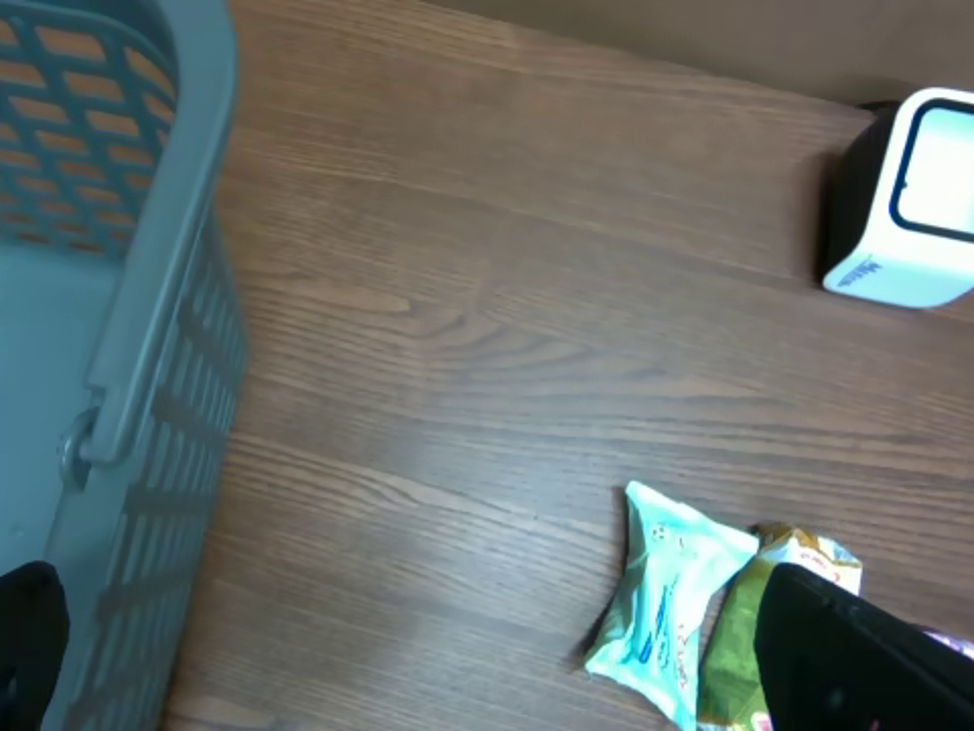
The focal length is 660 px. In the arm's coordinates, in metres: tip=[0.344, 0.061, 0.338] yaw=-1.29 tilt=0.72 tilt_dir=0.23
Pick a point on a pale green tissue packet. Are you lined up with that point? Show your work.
Pale green tissue packet: at (688, 551)
Spot straight below the gripper: (376, 559)
Offset right in the image ≈ 0.193 m
Offset up in the image ≈ 0.006 m
Image right, in the arm's axes = (cos(yaw), sin(yaw)) = (cos(-1.29), sin(-1.29)) = (0.277, -0.961)
Image up, in the arm's axes = (-sin(yaw), cos(yaw)) = (0.961, 0.277)
Move = offset right × image right + offset up × image up = 0.193 × (0.277, -0.961) + 0.006 × (0.961, 0.277) = (0.059, -0.184) m
New position = tip + move = (0.344, 0.061) + (0.059, -0.184) = (0.403, -0.123) m
Length of the move = √(0.059² + (-0.184)²) = 0.193 m
Lined up (within 0.02 m)? 0.193 ≥ 0.02, so no
